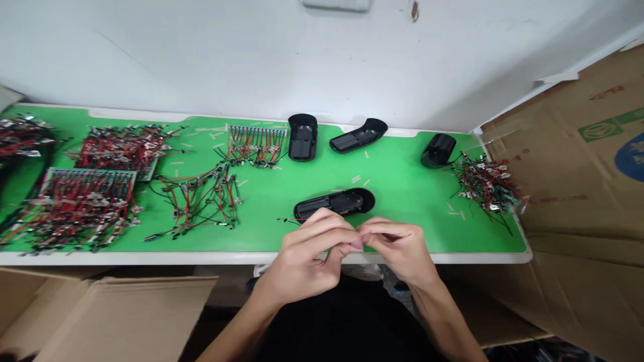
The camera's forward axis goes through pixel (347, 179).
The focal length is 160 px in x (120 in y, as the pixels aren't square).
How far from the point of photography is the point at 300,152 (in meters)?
0.32

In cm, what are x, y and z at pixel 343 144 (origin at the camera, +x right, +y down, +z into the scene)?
(-0.8, -9.8, 33.3)

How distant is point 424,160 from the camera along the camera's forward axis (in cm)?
35.5

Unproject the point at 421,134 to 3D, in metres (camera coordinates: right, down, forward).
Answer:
(0.190, -0.152, 0.405)

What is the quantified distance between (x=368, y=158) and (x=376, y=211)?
0.15 metres

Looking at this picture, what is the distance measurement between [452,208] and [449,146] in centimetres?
18.5

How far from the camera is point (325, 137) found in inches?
14.72

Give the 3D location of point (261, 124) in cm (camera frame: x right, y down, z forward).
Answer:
(-19.6, -16.9, 36.6)

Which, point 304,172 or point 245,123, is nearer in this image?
point 304,172

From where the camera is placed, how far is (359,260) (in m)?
0.28

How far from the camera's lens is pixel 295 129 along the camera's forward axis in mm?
347

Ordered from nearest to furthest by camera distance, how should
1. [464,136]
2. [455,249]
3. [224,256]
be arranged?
1. [224,256]
2. [455,249]
3. [464,136]

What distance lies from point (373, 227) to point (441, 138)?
0.33 m

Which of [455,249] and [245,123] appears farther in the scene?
[245,123]

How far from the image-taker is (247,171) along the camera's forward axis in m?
0.32

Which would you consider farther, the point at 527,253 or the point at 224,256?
the point at 527,253

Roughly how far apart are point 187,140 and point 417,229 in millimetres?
488

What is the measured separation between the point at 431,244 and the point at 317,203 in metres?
0.23

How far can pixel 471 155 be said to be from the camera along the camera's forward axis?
38.2cm

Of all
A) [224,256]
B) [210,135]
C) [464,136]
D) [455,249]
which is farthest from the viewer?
[464,136]

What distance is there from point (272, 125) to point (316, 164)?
0.558 feet

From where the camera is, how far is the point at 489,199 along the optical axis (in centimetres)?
33.2

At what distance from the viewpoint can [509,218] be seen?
325mm
